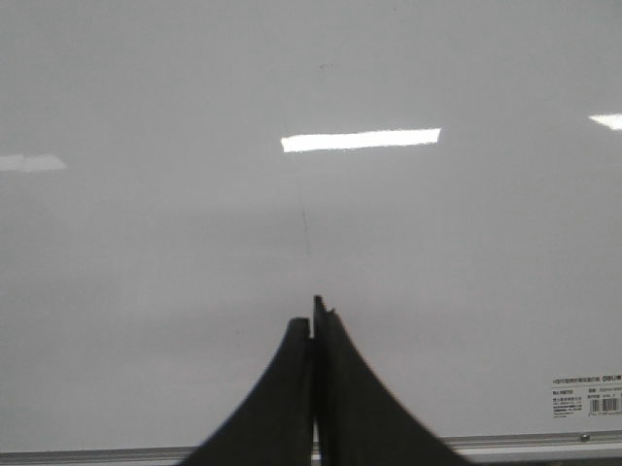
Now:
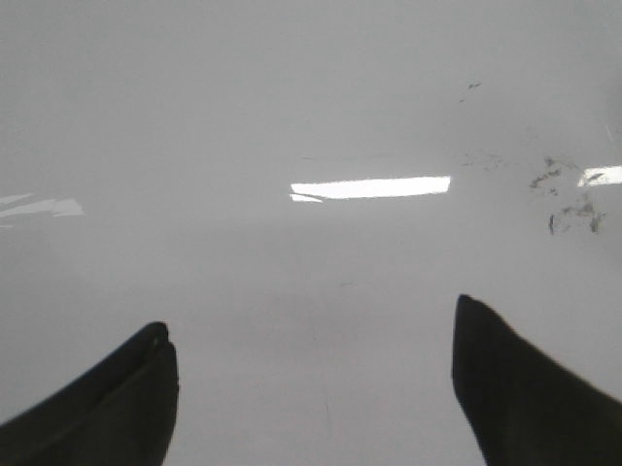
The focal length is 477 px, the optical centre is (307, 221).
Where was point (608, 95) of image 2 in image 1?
out of view
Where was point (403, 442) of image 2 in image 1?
[394, 256]
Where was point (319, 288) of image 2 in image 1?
[290, 72]
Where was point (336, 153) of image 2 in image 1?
out of view
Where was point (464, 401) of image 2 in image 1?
on the gripper
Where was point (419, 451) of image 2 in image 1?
[412, 267]
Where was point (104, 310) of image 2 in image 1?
[24, 105]
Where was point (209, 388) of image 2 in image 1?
[159, 200]
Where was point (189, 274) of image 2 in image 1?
[127, 56]
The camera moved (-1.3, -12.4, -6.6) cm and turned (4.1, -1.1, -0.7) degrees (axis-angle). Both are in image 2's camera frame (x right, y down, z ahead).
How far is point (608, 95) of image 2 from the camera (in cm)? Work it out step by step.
In image 1: out of view, so can't triangulate
Estimated depth: about 36.3 cm
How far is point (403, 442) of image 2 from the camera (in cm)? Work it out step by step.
In image 1: (394, 256)
Lens distortion: small
With the camera's turn undone = (394, 256) rotated by (-4.1, 1.1, 0.7) degrees = (404, 292)
Parallax in y = 292 - 442 = -150 px
Pixels from centre = 292 - 221 = 71 px
Depth = (focal length * move down - pixels from centre * move ahead) / parallax = (477 * (-12.4) - 71 * (-6.6)) / (-150) = (-5914.8 - (-468.6)) / (-150) = -5446.2 / (-150) = 36.3 cm
